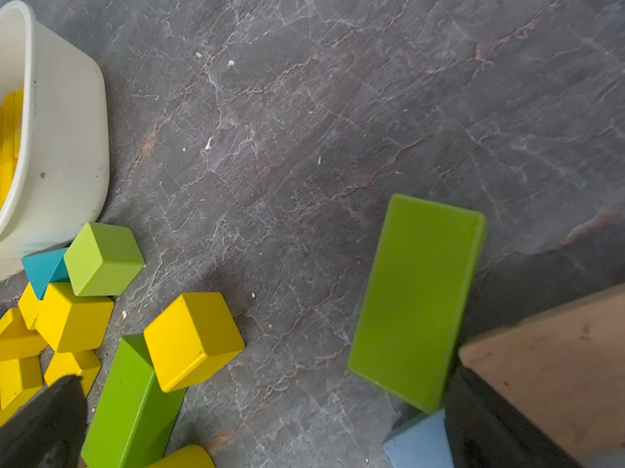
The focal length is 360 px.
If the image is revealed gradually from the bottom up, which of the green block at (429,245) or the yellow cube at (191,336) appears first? The yellow cube
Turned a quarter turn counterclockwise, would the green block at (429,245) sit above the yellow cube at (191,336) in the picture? Yes
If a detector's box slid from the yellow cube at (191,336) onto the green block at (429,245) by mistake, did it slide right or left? Right
